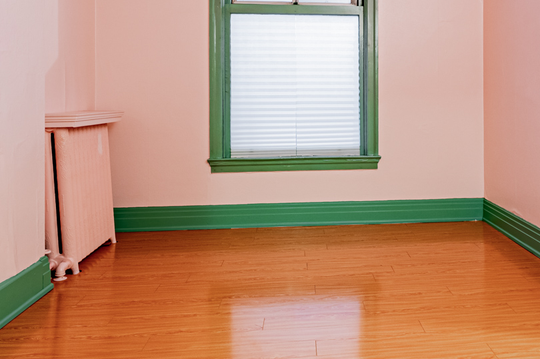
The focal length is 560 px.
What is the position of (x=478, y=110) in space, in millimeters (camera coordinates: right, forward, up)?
(1640, 4199, 530)

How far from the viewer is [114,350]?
2.40m

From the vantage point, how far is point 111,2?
418 centimetres

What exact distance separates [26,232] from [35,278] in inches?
10.3

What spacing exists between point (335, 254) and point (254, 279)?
2.04 feet

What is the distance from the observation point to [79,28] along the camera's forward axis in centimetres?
390

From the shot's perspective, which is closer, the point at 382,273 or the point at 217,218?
the point at 382,273

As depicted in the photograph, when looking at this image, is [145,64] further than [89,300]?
Yes

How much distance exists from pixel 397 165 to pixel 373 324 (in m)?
2.06

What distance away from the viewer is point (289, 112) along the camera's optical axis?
436 centimetres

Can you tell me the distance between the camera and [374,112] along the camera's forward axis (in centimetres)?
421

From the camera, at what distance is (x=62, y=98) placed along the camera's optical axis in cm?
362

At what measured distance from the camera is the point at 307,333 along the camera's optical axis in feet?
7.85

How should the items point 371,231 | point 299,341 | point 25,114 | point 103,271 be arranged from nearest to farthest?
point 299,341 → point 25,114 → point 103,271 → point 371,231

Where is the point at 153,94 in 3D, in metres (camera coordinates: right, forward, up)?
(-0.82, 4.29, 0.63)

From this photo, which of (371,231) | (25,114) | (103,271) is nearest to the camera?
(25,114)

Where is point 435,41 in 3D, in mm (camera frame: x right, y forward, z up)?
(1281, 4130, 1064)

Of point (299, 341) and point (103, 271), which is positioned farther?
point (103, 271)

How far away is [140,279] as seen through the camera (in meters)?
3.28

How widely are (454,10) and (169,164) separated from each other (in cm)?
244

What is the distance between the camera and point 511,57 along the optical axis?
3.51m

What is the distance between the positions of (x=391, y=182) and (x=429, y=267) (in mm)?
1227

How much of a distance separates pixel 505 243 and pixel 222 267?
1812 mm
